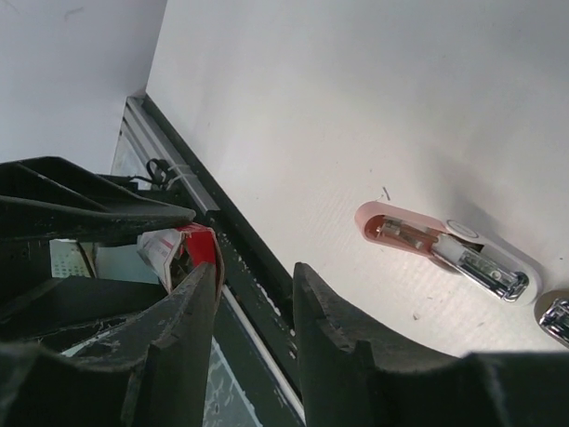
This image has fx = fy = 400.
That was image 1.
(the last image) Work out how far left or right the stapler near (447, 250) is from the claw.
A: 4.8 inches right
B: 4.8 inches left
A
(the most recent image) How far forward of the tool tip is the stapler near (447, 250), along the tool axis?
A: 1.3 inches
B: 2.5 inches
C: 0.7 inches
B
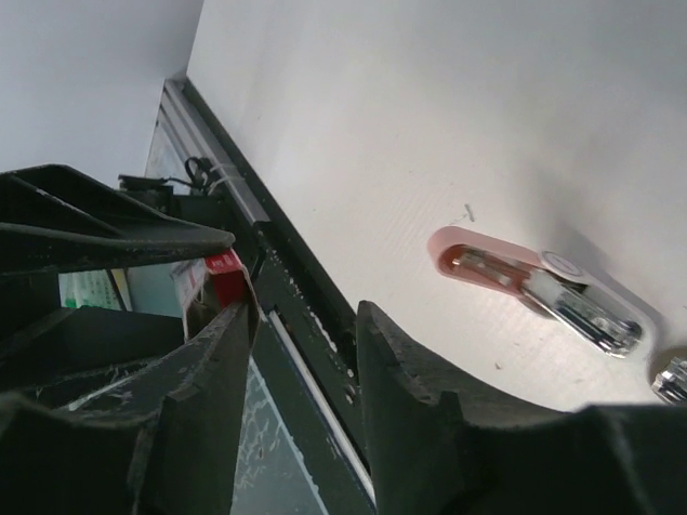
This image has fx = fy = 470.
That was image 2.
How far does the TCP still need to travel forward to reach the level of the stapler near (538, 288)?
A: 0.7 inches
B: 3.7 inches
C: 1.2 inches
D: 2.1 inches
D
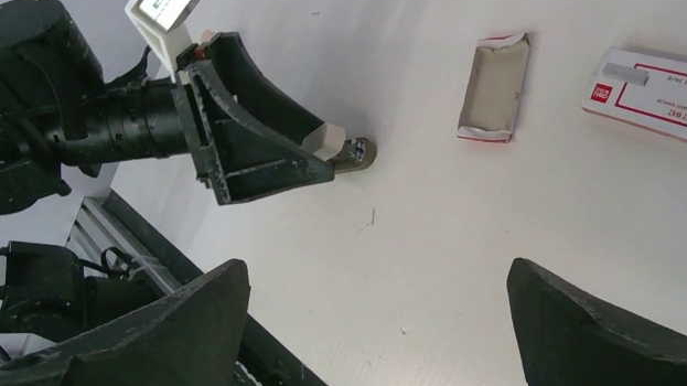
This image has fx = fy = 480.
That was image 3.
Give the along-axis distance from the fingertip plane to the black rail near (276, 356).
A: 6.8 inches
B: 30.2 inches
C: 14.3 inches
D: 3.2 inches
D
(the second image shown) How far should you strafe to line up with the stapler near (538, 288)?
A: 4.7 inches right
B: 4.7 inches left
A
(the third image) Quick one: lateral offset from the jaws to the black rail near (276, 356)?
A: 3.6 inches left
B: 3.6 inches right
A
